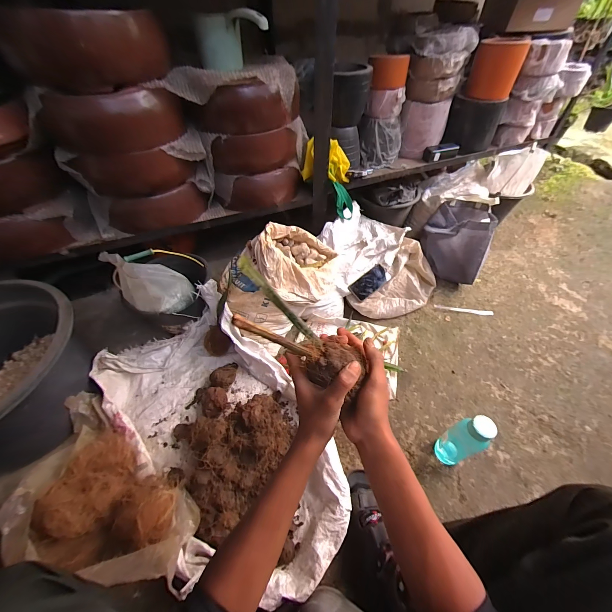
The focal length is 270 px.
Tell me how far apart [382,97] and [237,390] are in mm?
1118

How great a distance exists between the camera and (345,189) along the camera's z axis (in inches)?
39.60

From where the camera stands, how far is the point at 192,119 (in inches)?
31.22

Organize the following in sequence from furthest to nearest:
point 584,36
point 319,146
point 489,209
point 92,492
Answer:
point 584,36 → point 489,209 → point 319,146 → point 92,492

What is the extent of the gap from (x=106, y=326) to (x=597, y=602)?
1.058 m

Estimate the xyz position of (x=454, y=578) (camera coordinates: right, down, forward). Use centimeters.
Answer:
(16.2, 29.8, 30.0)

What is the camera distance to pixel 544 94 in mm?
1061

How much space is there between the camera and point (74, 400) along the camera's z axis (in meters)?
0.673

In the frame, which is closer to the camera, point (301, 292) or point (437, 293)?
point (301, 292)

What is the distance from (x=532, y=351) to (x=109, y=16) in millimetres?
1422

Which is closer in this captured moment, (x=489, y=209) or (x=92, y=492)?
(x=92, y=492)

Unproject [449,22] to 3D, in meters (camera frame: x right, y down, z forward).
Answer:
(0.536, -1.059, 1.027)

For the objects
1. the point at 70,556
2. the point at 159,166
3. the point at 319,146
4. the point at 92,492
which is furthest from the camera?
the point at 319,146

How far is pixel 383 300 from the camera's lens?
99.6 centimetres

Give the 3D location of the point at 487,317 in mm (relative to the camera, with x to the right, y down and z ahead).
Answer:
(668, 43, 1010)

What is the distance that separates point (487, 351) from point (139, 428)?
108.4cm

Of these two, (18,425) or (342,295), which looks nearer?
(18,425)

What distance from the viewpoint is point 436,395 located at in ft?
2.703

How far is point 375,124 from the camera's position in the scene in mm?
1030

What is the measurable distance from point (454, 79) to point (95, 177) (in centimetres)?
120.4

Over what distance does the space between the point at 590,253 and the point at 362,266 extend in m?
1.050

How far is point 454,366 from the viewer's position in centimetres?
88.5

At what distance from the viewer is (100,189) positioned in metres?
0.762
